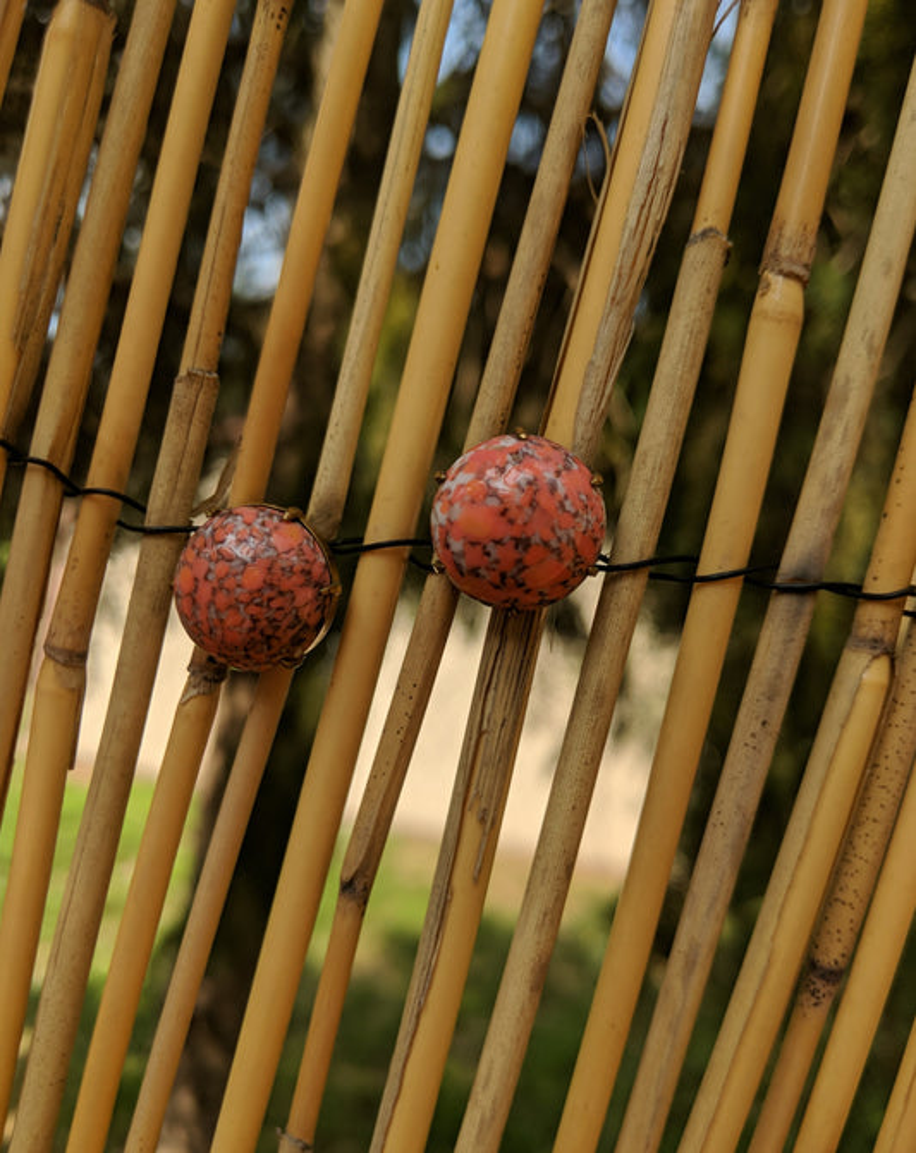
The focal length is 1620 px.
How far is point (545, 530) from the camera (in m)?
0.14
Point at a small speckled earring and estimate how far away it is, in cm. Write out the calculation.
Position in the image: (518, 521)
Endpoints: (440, 566), (597, 476)
Size in pixels = √((597 - 440)² + (566 - 476)²) = 181 px
Actual size ≈ 1.6 cm
Distance from the camera = focal length × actual size / size in pixels = 1620 × 1.6 / 181 = 14.3 cm
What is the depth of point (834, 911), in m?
0.16
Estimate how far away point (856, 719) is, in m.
0.15
